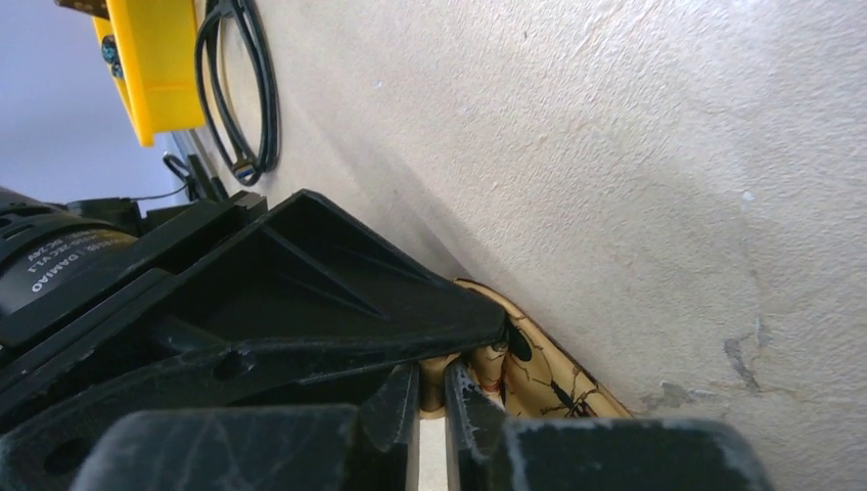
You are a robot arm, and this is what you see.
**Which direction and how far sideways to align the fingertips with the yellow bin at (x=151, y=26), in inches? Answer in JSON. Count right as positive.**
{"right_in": -9.3}

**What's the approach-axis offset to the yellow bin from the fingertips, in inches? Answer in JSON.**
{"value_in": 12.6}

